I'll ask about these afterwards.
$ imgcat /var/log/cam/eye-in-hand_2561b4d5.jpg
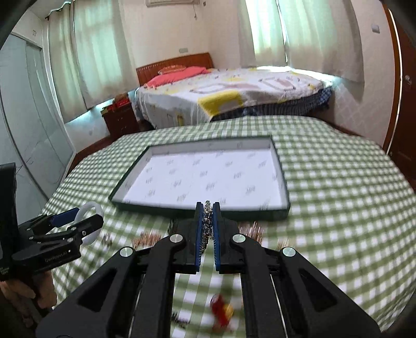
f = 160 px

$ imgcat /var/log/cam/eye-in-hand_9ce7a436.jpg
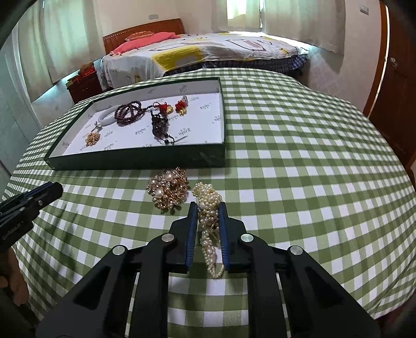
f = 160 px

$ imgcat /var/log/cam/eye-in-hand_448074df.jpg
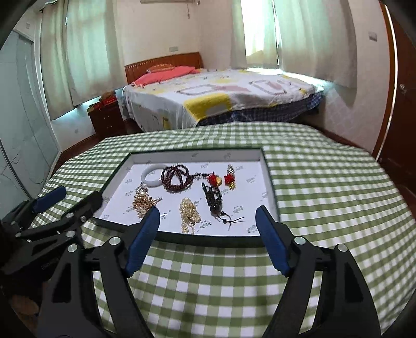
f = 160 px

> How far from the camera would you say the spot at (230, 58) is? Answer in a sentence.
It's roughly 1.96 meters from the lens.
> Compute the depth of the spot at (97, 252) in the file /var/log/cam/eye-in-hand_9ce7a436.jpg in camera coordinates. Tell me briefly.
Around 0.12 meters.
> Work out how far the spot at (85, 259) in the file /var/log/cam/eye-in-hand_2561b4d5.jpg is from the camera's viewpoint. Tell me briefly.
0.20 meters.
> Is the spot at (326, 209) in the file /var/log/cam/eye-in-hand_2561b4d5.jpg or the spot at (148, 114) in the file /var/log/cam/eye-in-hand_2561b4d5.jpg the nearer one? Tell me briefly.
The spot at (326, 209) in the file /var/log/cam/eye-in-hand_2561b4d5.jpg, I think.
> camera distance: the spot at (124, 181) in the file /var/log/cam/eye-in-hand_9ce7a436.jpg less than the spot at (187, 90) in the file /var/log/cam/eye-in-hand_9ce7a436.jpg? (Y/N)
Y
